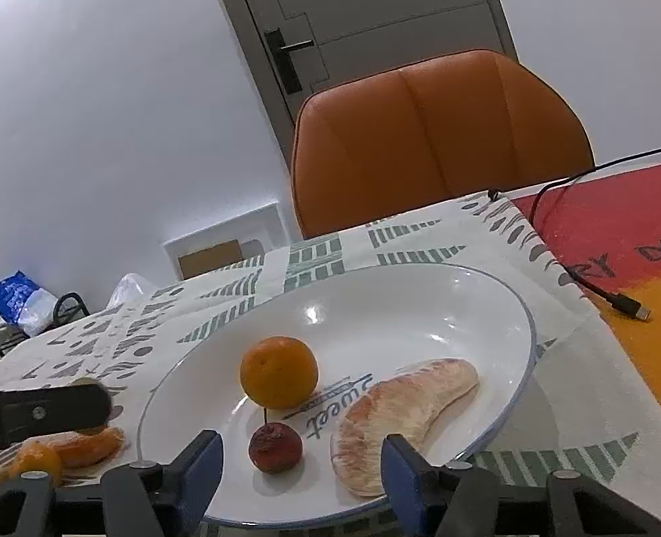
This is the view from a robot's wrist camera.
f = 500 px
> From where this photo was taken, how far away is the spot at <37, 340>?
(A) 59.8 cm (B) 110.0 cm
A
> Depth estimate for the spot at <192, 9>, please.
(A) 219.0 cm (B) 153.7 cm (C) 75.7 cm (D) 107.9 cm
B
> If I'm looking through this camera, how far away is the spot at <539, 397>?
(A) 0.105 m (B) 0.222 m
B
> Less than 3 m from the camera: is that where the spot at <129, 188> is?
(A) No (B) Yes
B
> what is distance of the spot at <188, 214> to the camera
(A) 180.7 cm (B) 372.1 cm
A
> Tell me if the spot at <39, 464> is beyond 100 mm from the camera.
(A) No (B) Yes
B
